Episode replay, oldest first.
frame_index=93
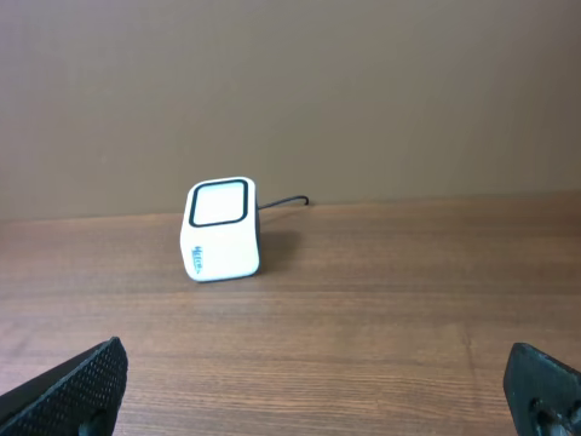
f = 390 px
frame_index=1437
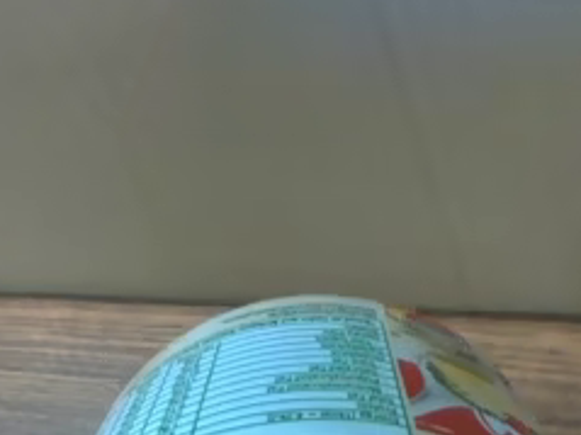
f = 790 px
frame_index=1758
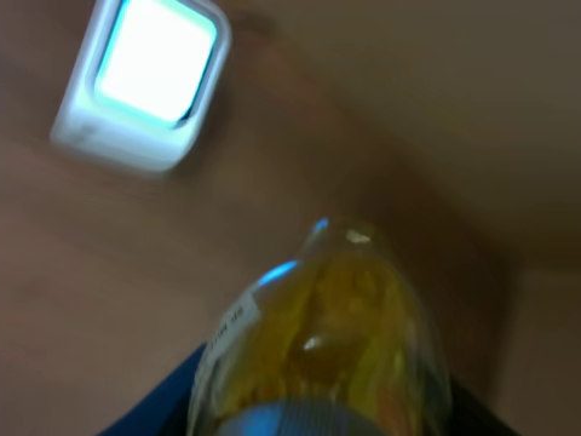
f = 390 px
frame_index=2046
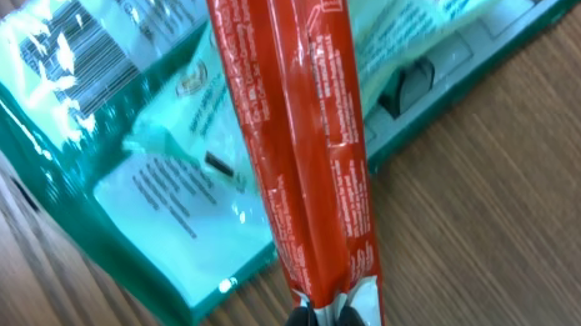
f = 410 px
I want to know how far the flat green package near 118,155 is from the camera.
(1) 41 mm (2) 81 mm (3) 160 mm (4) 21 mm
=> 3
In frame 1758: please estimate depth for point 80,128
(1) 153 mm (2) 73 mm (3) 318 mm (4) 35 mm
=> 3
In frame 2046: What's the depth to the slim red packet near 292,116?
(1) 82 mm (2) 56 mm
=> 1
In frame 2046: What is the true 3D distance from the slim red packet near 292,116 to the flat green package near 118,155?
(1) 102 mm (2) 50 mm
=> 1
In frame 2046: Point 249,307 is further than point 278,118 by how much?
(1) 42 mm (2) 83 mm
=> 2
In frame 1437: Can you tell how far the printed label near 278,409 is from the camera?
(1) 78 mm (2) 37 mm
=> 1
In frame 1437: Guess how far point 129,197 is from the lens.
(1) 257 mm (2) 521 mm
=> 1
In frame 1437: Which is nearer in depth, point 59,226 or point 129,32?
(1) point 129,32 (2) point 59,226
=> 1
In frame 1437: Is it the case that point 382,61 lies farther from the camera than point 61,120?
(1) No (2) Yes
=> 1
